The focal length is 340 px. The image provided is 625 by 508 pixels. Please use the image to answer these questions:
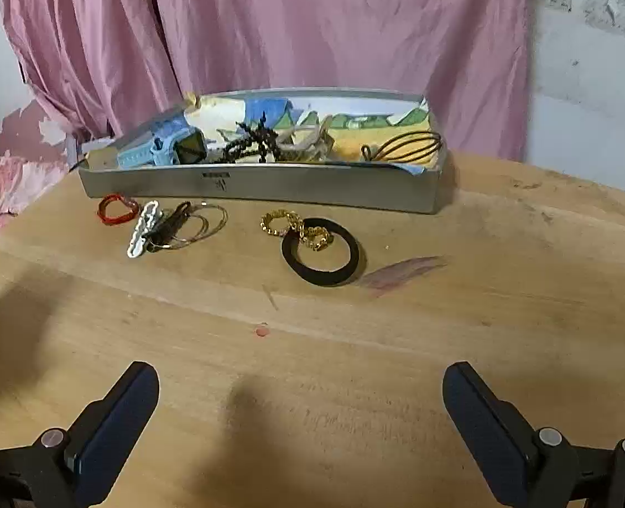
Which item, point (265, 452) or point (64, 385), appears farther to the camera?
point (64, 385)

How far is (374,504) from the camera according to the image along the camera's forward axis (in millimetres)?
99

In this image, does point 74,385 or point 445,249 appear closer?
point 74,385

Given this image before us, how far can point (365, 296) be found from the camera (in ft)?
0.593

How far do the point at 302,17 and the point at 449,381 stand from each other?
34.66 inches

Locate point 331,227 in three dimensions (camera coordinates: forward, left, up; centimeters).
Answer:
(22.4, -1.2, 1.8)

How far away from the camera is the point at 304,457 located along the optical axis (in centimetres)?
11.6

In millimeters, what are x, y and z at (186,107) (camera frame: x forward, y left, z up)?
(458, 189, 225)

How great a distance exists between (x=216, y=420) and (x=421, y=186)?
18.8 cm

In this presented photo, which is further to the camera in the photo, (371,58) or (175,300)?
(371,58)

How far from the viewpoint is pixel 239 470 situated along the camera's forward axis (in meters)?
0.112

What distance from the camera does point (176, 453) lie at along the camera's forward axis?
11.6cm

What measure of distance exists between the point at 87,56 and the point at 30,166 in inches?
37.22

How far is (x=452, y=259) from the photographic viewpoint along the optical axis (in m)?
0.199

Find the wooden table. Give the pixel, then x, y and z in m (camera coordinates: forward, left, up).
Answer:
(417,325), at (0.163, -0.053, -0.036)

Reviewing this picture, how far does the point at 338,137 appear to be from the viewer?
359mm

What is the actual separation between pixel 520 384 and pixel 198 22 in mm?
964

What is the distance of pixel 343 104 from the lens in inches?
16.58
